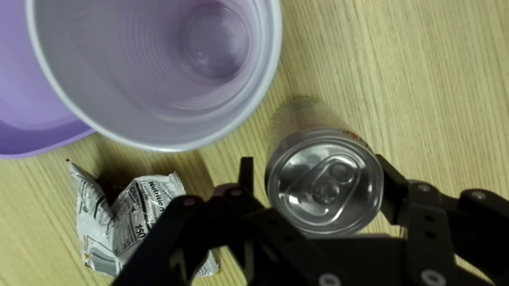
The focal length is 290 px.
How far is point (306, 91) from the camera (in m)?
0.226
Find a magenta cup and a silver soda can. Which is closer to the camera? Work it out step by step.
Magenta cup: pixel (155, 80), depth ≈ 16.7 cm
Silver soda can: pixel (324, 195), depth ≈ 14.0 cm
Comparison: 14.0 < 16.7
Closer to the camera: silver soda can
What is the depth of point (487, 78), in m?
0.217
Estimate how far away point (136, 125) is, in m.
0.127
